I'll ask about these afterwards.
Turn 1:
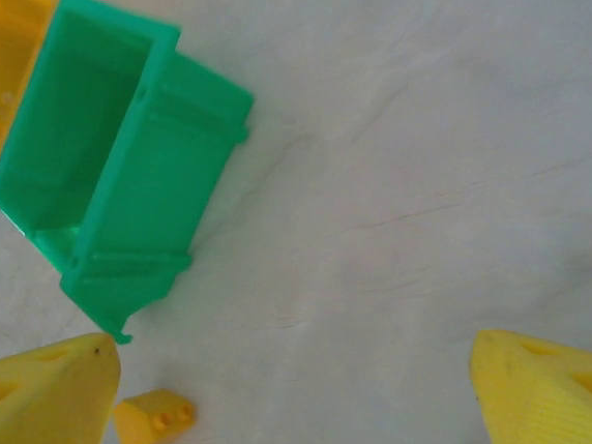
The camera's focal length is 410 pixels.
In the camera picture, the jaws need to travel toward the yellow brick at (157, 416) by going down.
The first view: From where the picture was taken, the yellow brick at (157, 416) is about 0.228 m away.
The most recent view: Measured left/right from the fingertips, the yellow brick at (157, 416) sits 0.074 m to the left.
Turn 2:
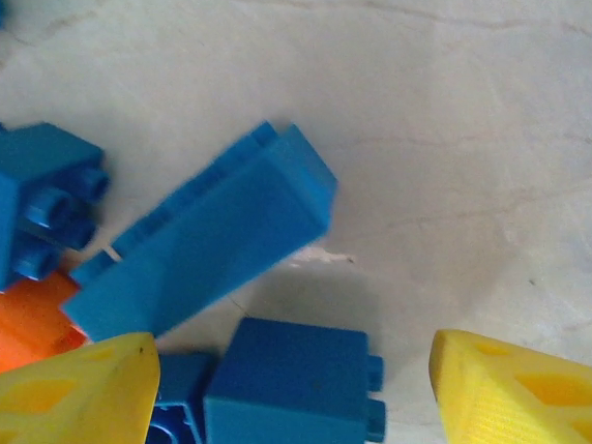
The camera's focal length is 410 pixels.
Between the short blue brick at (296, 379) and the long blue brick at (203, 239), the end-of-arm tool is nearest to the short blue brick.
